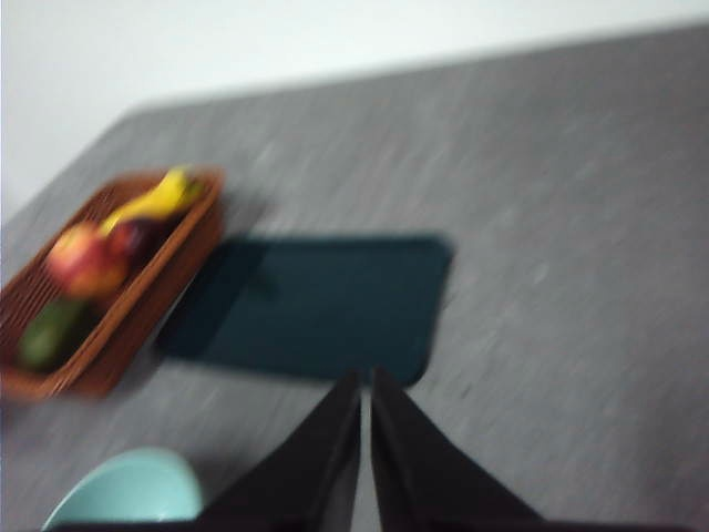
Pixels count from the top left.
closer to fingertips, the bowl seen at column 149, row 482 vs the wicker basket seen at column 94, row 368 ... the bowl
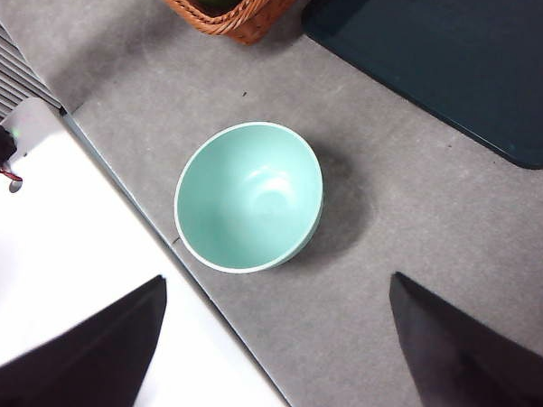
closer to fingertips, the basket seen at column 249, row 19 vs the bowl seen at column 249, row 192 ... the bowl
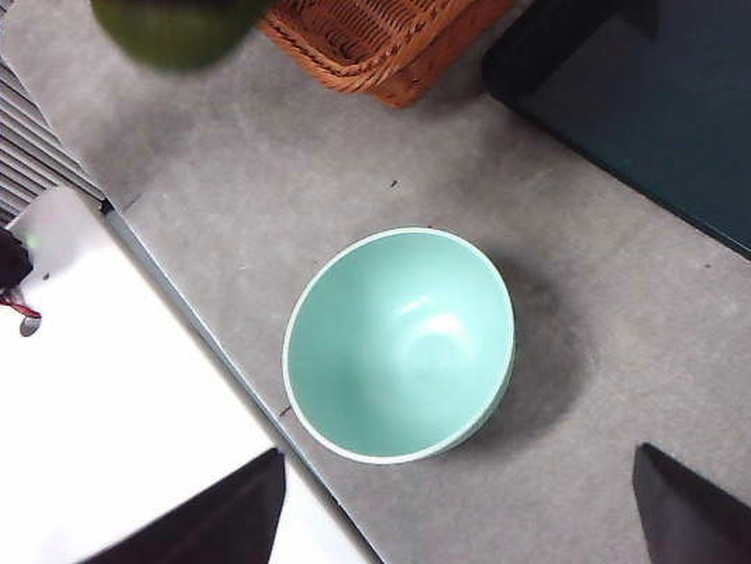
closer to fingertips, the bowl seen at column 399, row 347 vs the basket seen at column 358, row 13 ... the bowl
